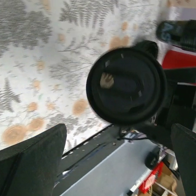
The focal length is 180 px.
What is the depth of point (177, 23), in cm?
52.7
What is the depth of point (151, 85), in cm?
17.7
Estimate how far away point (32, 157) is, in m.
0.09
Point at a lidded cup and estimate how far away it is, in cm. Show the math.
Pixel: (126, 87)
Edge pixels: (86, 86), (166, 86)
Span in the image = 166 − 86 = 80 px
Real span ≈ 8.2 cm
Depth = focal length × real span ÷ span in the image = 180 × 8.2 ÷ 80 = 18.4 cm
